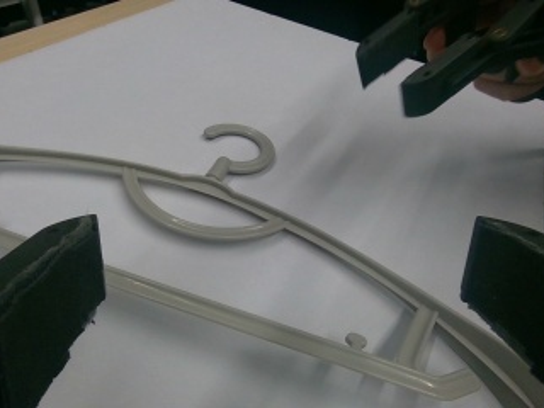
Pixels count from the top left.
Estimate the real-world distance between the surface at (x=470, y=311) and the surface at (x=213, y=99).
Around 27.9 cm.

Okay, the surface at (x=470, y=311) versus the surface at (x=522, y=240): which one's closer to the camera?
The surface at (x=522, y=240).

For this image, is the surface at (x=65, y=46) less than 90 cm away from the camera?
Yep.

How far is the surface at (x=454, y=106) from me, looking through this camera?
Around 41.4 cm.

Tell me which of the surface at (x=213, y=99) and the surface at (x=505, y=332) sits nearer to the lens.
The surface at (x=505, y=332).

How far away from the viewer does the surface at (x=505, y=308) sit?
Around 8.3 cm.

Next, the distance between the surface at (x=454, y=106) and the surface at (x=505, y=332).
Around 38.7 cm.

